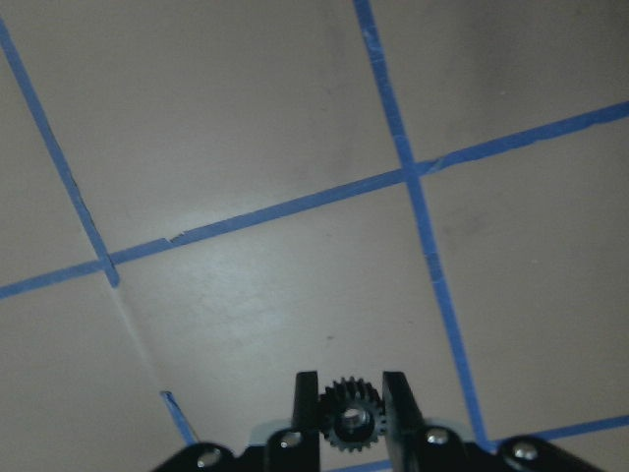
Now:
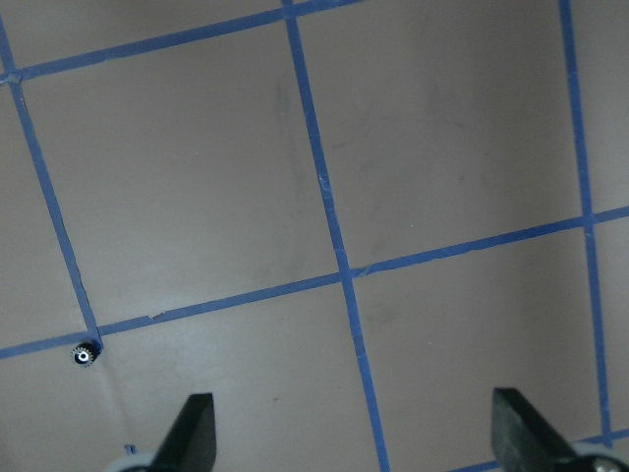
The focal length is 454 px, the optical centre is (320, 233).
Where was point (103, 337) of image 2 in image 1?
[117, 267]
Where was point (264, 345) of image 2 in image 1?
[309, 270]
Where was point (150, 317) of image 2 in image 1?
[168, 239]
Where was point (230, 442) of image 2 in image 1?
[278, 388]
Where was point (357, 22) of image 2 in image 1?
out of view
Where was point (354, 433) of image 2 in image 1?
[431, 378]
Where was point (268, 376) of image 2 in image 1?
[317, 308]
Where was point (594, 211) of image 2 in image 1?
out of view
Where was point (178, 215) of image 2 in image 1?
[184, 106]
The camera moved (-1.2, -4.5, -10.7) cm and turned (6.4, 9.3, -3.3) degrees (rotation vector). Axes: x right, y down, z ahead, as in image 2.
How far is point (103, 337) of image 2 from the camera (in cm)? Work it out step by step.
Match in image 1: (117, 267)
Lens distortion: small
With the camera's turn undone = (117, 267) rotated by (-6.4, -9.3, 3.3) degrees = (14, 309)
Shift in x = 14 − 103 = -89 px
Pixels from centre = 14 − 320 = -306 px
Depth = (focal length × move right − pixels from centre × move ahead) ÷ shift = (454 × (-1.2) − (-306) × (-10.7)) ÷ (-89) = (-544.8 − 3274.2) ÷ (-89) = -3819 ÷ (-89) = 42.9 cm
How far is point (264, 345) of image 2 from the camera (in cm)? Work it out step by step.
Match in image 1: (309, 270)
Lens distortion: small
With the camera's turn undone = (309, 270) rotated by (-6.4, -9.3, 3.3) degrees = (230, 320)
Shift in x = 230 − 264 = -34 px
Pixels from centre = 230 − 320 = -90 px
Depth = (focal length × move right − pixels from centre × move ahead) ÷ shift = (454 × (-1.2) − (-90) × (-10.7)) ÷ (-34) = (-544.8 − 963) ÷ (-34) = -1507.8 ÷ (-34) = 44.3 cm
